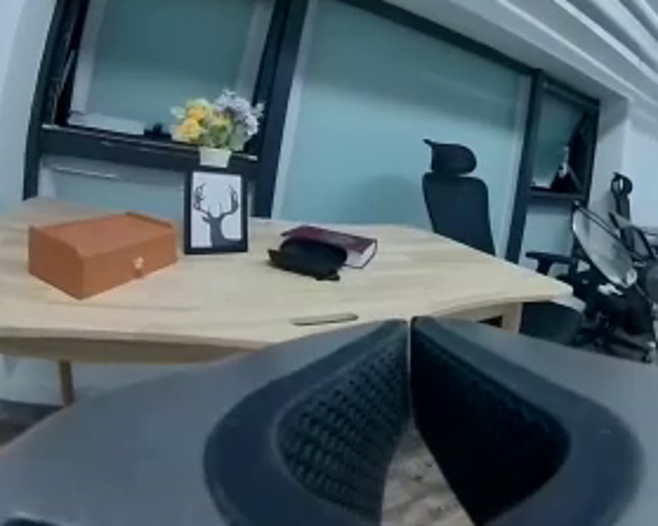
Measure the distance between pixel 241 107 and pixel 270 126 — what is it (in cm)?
56.1

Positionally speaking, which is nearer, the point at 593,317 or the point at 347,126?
the point at 347,126

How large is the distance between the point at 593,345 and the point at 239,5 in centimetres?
264.5

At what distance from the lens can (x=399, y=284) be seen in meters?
0.82

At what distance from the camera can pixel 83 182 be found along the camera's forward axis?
4.309ft

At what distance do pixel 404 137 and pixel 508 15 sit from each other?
2.881 feet

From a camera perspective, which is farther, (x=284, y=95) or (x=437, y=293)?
(x=284, y=95)

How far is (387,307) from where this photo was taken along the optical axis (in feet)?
2.26

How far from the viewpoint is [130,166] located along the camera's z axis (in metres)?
1.35

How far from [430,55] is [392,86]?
31.0cm

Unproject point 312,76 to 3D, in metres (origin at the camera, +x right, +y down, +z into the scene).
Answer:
(-0.103, -0.828, 1.470)

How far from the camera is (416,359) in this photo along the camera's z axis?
0.359 feet

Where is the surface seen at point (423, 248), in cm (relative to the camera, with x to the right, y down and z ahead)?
(30.2, -3.9, 114.1)

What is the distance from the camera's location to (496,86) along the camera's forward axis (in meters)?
1.85

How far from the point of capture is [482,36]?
1.55 metres

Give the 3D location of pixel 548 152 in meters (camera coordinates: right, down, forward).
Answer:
(1.723, -0.809, 2.356)

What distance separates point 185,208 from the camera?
2.656 feet

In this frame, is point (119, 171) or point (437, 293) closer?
point (437, 293)

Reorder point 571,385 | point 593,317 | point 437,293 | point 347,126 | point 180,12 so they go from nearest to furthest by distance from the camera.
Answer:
point 571,385
point 437,293
point 180,12
point 347,126
point 593,317

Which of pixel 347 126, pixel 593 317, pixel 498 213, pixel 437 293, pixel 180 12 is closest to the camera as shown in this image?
pixel 437 293

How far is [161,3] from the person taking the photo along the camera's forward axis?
1.19m

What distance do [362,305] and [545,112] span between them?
2.47 m

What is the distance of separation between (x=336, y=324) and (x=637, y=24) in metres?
2.46
